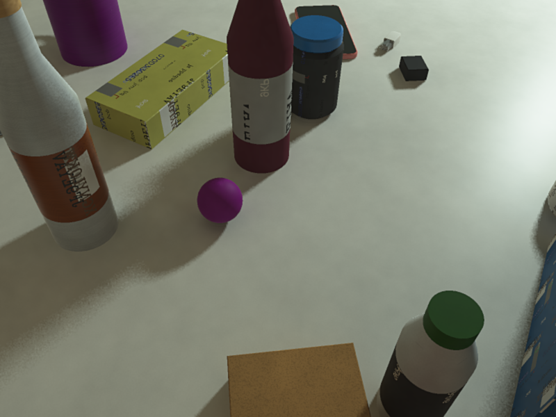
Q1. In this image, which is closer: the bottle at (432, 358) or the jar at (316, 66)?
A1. bottle

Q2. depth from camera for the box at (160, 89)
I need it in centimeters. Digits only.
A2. 56.8

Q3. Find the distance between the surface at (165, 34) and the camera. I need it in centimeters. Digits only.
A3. 72.5

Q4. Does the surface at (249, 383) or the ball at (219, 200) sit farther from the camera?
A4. ball at (219, 200)

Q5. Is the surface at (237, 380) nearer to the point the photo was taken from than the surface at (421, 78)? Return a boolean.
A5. true

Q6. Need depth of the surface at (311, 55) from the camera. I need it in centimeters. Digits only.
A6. 53.2

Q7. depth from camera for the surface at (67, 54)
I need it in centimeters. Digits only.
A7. 65.9

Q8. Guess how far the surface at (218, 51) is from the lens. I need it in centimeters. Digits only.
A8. 62.4

